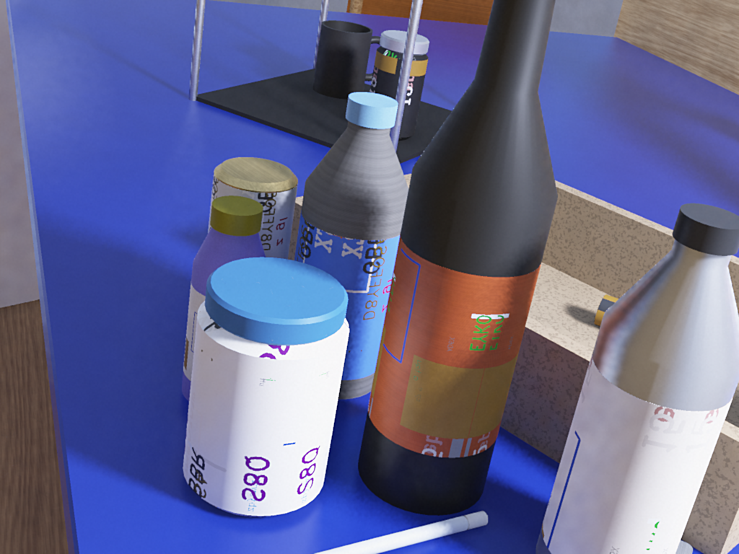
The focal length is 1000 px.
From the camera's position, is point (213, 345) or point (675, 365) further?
point (213, 345)

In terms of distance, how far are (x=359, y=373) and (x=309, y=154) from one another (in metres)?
0.479

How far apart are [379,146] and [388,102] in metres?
0.027

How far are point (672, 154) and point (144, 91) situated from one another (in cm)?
68.1

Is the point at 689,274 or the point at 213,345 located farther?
the point at 213,345

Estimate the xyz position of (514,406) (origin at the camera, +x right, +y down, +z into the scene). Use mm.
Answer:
(93, 83, 640)

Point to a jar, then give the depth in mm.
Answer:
(264, 385), 491 mm

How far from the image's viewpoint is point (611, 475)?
1.581ft

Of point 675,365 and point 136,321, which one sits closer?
point 675,365

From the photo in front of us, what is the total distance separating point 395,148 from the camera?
1.067 metres

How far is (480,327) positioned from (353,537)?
133 mm

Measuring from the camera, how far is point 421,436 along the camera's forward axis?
21.14 inches

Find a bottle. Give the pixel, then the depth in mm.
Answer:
[652, 400], 460 mm

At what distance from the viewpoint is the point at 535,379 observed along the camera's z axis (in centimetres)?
62.4

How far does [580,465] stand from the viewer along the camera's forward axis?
0.496 meters

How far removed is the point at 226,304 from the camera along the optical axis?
48.7 cm

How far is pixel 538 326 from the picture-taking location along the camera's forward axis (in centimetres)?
62.4

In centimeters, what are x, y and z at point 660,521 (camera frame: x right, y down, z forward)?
(14.2, 12.0, 48.8)

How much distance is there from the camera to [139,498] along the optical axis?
0.533 m
